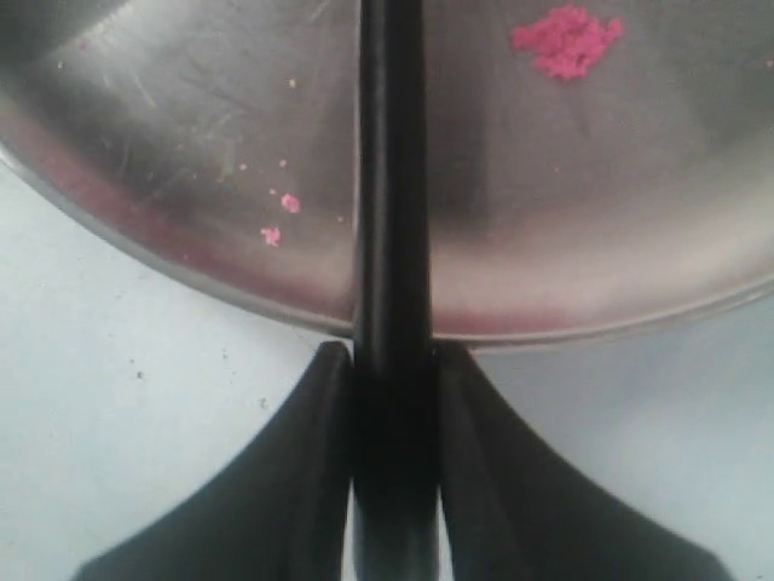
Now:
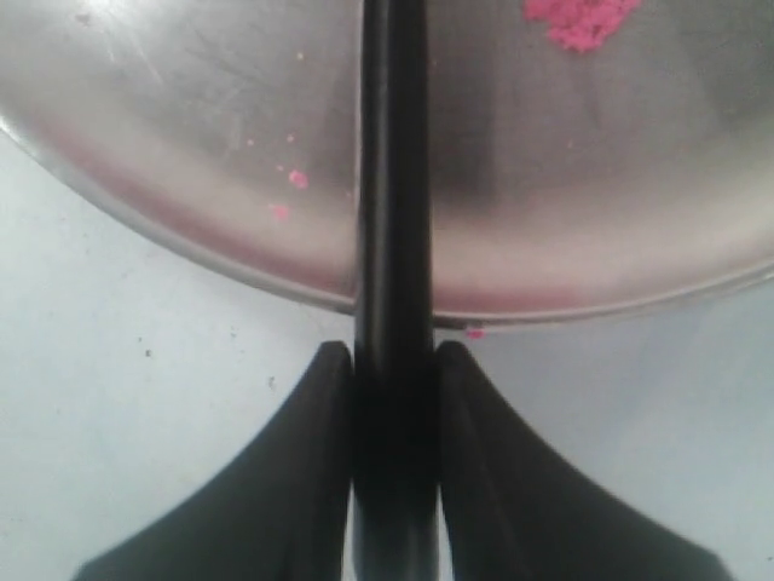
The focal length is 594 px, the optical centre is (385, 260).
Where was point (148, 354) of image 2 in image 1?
[139, 375]
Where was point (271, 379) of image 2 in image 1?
[262, 400]
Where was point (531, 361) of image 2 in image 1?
[520, 382]
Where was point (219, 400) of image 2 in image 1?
[211, 422]
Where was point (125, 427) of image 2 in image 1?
[117, 450]
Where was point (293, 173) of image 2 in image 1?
[285, 197]
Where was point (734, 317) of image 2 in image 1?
[720, 338]
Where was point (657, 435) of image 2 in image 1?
[646, 455]
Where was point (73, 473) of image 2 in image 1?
[65, 496]
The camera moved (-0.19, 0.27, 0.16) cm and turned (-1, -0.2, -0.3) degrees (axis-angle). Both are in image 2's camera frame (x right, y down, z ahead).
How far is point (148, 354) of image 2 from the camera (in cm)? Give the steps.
Match in image 1: (139, 375)
Lens distortion: small
Corrected for the turn = (139, 375) rotated by (1, 0.2, 0.3) degrees = (142, 363)
Disparity in y = 363 - 354 = 9 px, too small to triangulate
Depth by eye ≈ 14.1 cm
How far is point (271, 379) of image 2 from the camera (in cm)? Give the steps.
Match in image 1: (262, 400)
Lens distortion: small
Corrected for the turn = (262, 400) rotated by (1, 0.2, 0.3) degrees = (264, 388)
Disparity in y = 388 - 379 = 9 px, too small to triangulate
Depth by eye ≈ 13.9 cm
